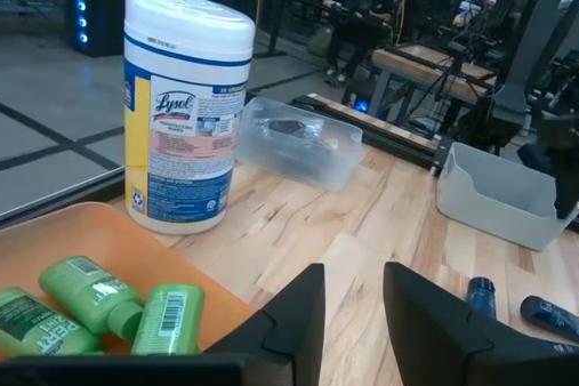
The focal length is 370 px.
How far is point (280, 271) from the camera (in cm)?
38.4
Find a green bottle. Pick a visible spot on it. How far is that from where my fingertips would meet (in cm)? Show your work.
Where the fingertips would meet: pixel (358, 274), depth ≈ 11.0 cm
Green bottle: pixel (174, 306), depth ≈ 24.0 cm
Ahead = object depth − fingertip depth = 24.0 − 11.0 = 13.0 cm
Right of the fingertips ≈ -10.8 cm
Down from the fingertips ≈ 4.4 cm
Distance = √(ahead² + right² + down²) = √(13.0² + (-10.8)² + 4.4²) = 17.5 cm
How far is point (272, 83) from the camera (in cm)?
397.8
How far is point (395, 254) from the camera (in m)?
0.47
